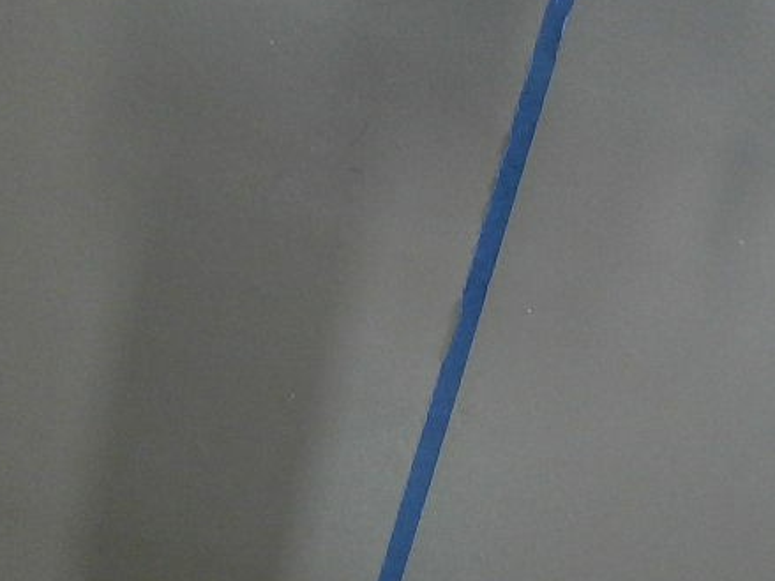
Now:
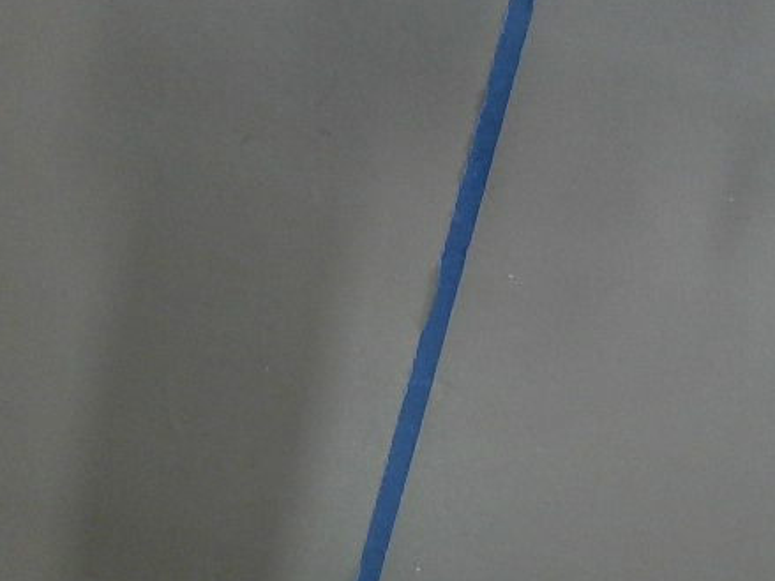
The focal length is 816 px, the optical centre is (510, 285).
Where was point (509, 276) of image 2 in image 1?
[527, 310]
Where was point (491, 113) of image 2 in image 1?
[514, 155]
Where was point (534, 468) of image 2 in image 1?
[546, 497]
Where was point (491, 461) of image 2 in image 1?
[506, 489]
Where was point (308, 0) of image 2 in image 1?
[343, 45]
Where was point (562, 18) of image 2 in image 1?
[583, 67]
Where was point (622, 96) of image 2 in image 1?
[639, 141]
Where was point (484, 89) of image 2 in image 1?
[508, 132]
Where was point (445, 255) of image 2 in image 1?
[467, 289]
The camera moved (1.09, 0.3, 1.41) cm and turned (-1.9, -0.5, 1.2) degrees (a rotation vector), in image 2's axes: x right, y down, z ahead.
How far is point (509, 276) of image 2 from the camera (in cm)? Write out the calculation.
In image 1: (527, 310)
Lens distortion: small
Corrected for the turn = (527, 310) rotated by (1.9, 0.5, -1.2) degrees = (534, 283)
Parallax in x = 534 - 509 = 25 px
Pixels from centre = 534 - 510 = 24 px
Depth = (focal length * move right - pixels from centre * move ahead) / parallax = (816 * 1.09 - 24 * 1.41) / 25 = (889.44 - 33.84) / 25 = 855.6 / 25 = 34.2 cm
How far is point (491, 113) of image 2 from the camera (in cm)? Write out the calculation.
In image 1: (514, 155)
Lens distortion: small
Corrected for the turn = (514, 155) rotated by (1.9, 0.5, -1.2) degrees = (518, 127)
Parallax in x = 518 - 491 = 27 px
Pixels from centre = 518 - 510 = 8 px
Depth = (focal length * move right - pixels from centre * move ahead) / parallax = (816 * 1.09 - 8 * 1.41) / 27 = (889.44 - 11.28) / 27 = 878.16 / 27 = 32.5 cm
